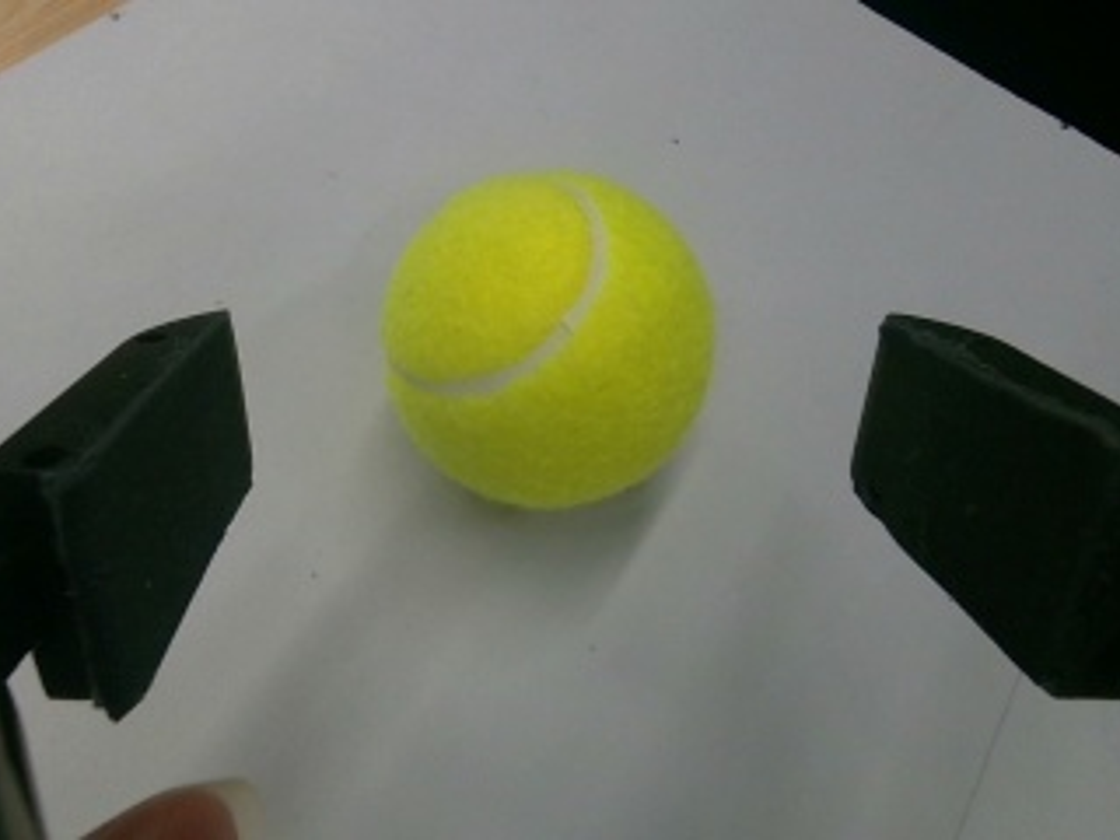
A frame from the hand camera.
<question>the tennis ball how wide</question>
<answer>About 6.0 centimetres</answer>
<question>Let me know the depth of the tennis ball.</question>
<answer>About 12.4 centimetres</answer>
